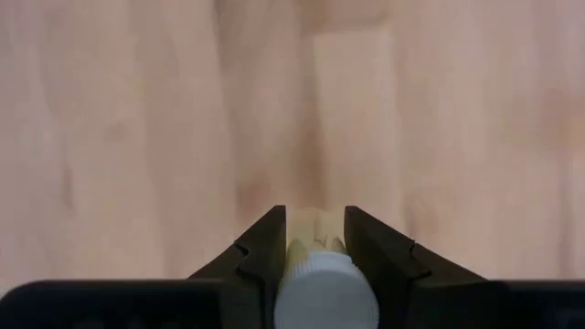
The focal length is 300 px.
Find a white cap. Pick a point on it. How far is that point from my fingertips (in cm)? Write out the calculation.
Where the fingertips would meet: pixel (319, 217), depth ≈ 10.9 cm
White cap: pixel (325, 298), depth ≈ 7.2 cm
Ahead = object depth - fingertip depth = 7.2 - 10.9 = -3.7 cm
Right of the fingertips ≈ -0.2 cm
Down from the fingertips ≈ 1.3 cm
Total distance = sqrt(ahead^2 + right^2 + down^2) = sqrt((-3.7)^2 + (-0.2)^2 + 1.3^2) = 3.9 cm
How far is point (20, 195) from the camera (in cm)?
16.8
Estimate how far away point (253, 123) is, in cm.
16.4
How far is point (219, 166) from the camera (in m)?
0.166
